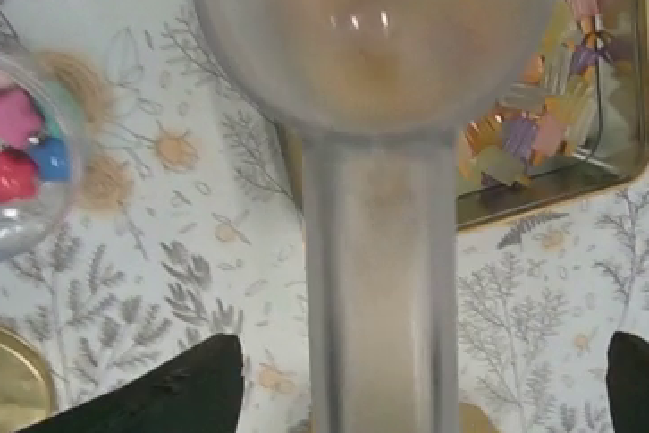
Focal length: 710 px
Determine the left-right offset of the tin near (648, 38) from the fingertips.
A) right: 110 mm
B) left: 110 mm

A

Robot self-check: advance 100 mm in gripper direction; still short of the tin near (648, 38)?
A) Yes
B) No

A

